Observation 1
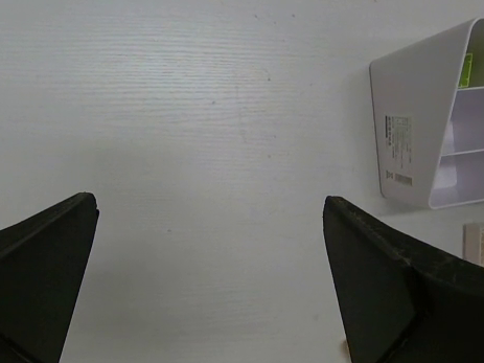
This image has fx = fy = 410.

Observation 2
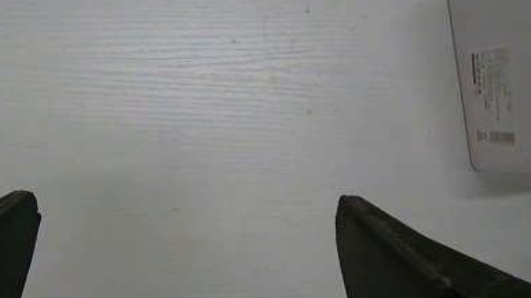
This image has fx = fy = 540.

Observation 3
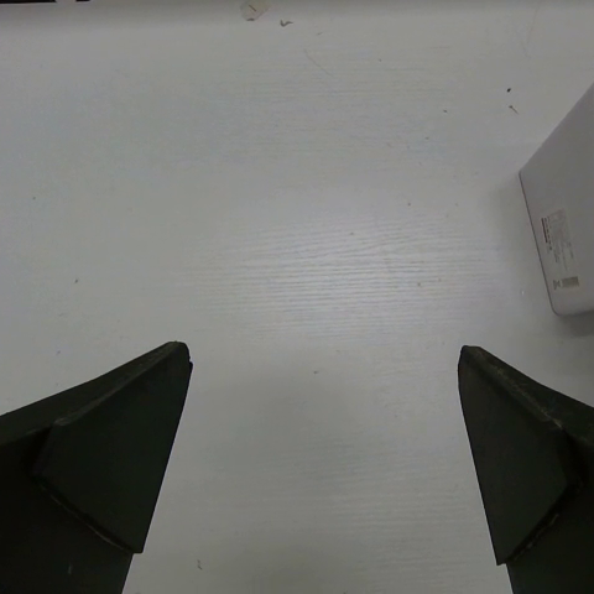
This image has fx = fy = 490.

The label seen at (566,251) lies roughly 0.301 m from the fingertips.
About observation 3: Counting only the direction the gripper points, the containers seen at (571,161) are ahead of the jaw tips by 0.224 m.
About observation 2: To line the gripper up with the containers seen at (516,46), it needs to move 0.193 m right.
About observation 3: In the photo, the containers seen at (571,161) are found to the right of the gripper.
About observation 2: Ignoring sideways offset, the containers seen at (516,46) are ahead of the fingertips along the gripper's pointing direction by 0.171 m.
